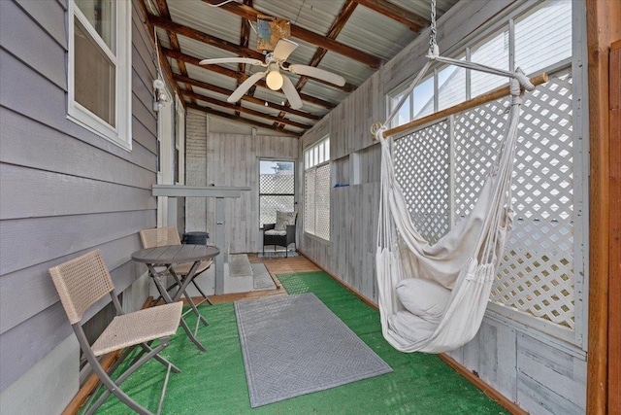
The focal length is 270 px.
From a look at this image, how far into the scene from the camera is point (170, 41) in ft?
11.6

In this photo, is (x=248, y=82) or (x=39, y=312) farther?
(x=248, y=82)

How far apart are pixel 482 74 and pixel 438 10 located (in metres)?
0.73

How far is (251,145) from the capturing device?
6.17m

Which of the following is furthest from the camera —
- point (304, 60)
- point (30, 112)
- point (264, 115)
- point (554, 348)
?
point (264, 115)

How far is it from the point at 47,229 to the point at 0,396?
66 cm

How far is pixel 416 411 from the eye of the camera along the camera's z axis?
1535 millimetres

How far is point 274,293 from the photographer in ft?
11.3

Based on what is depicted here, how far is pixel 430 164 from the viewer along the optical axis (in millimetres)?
2184

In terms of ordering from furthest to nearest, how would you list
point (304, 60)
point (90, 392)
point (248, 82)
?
point (304, 60)
point (248, 82)
point (90, 392)

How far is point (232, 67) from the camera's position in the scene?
3.85 m

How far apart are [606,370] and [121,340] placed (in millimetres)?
2302

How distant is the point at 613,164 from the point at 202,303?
11.3ft

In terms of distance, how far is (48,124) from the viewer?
1.25m

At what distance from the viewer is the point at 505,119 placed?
5.26 ft

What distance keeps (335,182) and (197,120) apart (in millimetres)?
3684

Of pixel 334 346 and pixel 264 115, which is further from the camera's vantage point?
pixel 264 115

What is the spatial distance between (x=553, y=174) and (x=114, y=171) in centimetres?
281

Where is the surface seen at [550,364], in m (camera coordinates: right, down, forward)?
(1.24, 0.81, 1.38)

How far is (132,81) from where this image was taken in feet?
7.82

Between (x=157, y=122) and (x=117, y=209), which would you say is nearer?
(x=117, y=209)

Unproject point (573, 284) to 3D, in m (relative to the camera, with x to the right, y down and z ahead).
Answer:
(1.28, 0.37, 1.29)

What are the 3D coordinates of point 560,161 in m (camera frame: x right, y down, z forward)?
(1.26, -0.23, 1.34)
